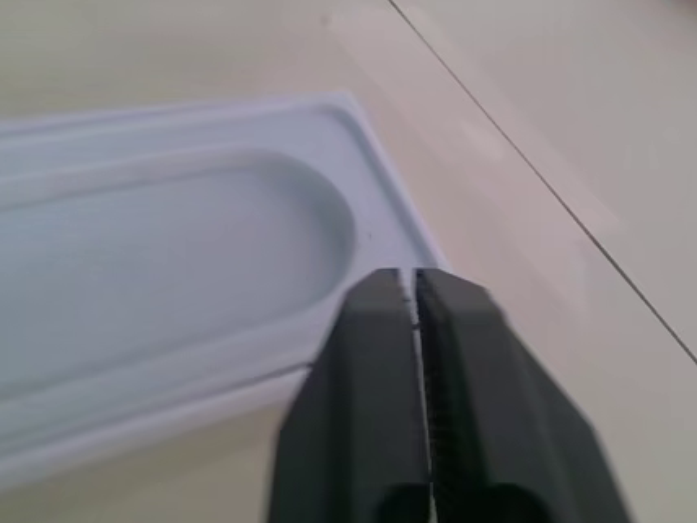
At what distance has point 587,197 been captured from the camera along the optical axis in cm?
28.2

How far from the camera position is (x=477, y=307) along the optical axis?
79mm

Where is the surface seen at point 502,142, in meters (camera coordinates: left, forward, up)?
(-0.069, 0.287, 0.054)

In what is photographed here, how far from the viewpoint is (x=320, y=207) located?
21.8cm

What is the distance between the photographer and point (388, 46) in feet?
0.996

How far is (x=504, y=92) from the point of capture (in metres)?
0.312

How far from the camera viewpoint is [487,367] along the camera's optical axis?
0.226 ft

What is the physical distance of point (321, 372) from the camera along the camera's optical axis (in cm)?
7.2

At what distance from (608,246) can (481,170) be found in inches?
2.44

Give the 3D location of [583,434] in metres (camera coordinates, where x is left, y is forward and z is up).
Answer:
(-0.024, 0.066, -0.018)

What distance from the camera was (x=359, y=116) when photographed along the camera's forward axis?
25.2cm

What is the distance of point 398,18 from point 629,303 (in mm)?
177

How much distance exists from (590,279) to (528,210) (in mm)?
37

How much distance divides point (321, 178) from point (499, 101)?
0.123 meters

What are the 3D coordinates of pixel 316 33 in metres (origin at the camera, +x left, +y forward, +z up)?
(0.014, 0.292, 0.105)

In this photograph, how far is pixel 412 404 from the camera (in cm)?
6.6
